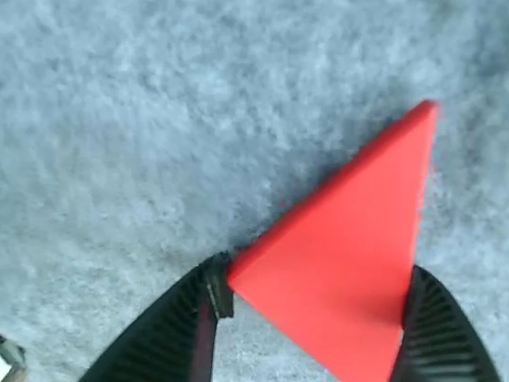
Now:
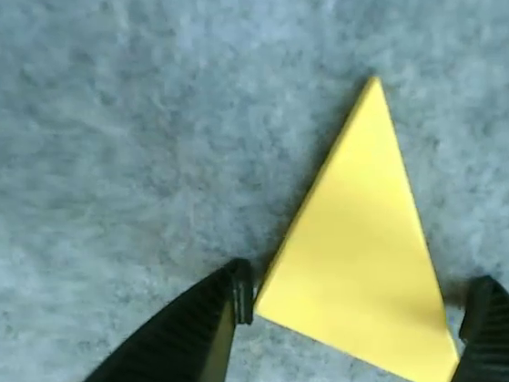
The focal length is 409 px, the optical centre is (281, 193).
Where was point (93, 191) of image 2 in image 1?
[404, 80]
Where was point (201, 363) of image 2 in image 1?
on the gripper
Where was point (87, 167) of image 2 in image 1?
[405, 48]
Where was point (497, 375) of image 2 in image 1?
on the gripper
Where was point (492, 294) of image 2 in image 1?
on the gripper
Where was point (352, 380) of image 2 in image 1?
out of view
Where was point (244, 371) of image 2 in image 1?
out of view
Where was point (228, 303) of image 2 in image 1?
on the gripper
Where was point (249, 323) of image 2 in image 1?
on the gripper
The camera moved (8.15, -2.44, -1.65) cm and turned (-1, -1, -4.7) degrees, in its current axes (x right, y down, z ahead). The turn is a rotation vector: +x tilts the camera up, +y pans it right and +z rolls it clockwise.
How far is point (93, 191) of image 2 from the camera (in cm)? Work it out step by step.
In image 1: (404, 80)
Lens distortion: small
Corrected for the turn = (404, 80) rotated by (1, 1, 4.7) degrees = (422, 83)
Disparity in x = 422 − 93 = 329 px
Pixels from centre = 422 − 281 = 141 px
Depth = (focal length × move right − pixels from centre × move ahead) ÷ disparity = (409 × 8.15 − 141 × (-1.65)) ÷ 329 = (3333.35 − (-232.65)) ÷ 329 = 3566 ÷ 329 = 10.8 cm
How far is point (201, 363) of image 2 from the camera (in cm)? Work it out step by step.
In image 1: it moves with the camera, so can't triangulate
Estimated depth ≈ 8.4 cm
